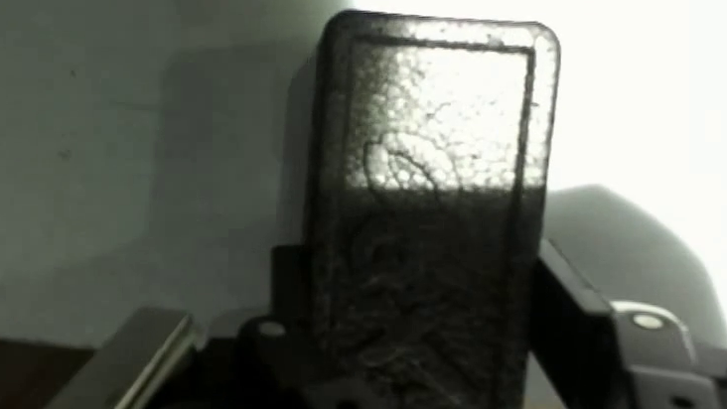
Query: Work out how far the surface at x=280, y=300 is from the surface at x=294, y=129. In meters, please. No need to be exact. Digits only.
Result: 0.08
Query: Work out how far the surface at x=3, y=242 is from the surface at x=503, y=208. In meters, please. No need to be exact. Digits only.
Result: 0.14
Query: Work out how far the surface at x=306, y=135 is from the surface at x=171, y=141. In meters, please. No need to be exact. Digits only.
Result: 0.04
Query: The surface at x=306, y=135 is further than the surface at x=503, y=208 by how much? In meters, please. No need to be exact. Digits only.
Result: 0.03
Query: How far back from the lens is the surface at x=3, y=242? In meters, please. No need to be exact. Digits only.
Result: 0.20
Query: Report the depth value at the surface at x=294, y=129. In meters, please. No need to be exact. Digits only.
Result: 0.20
Query: In this picture, how far from the camera is the surface at x=280, y=300? In meters, please. No need to be exact. Digits only.
Result: 0.14
